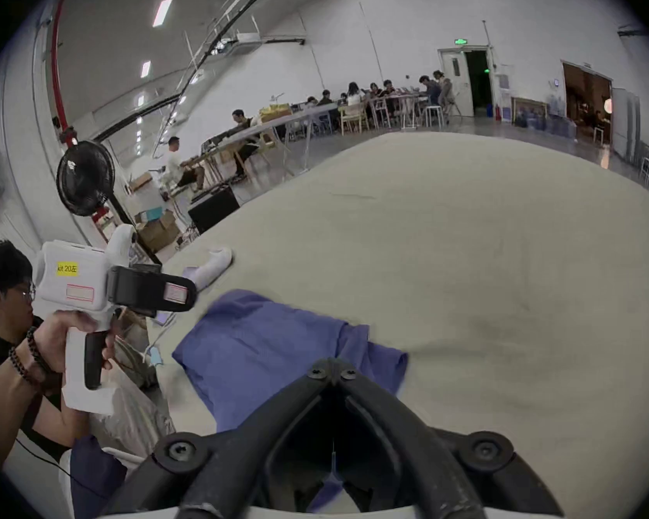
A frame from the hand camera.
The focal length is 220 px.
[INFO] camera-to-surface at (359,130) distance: 181.7 inches
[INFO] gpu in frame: no
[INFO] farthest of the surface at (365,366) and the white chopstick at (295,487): white chopstick not visible
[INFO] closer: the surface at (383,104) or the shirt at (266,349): the shirt at (266,349)
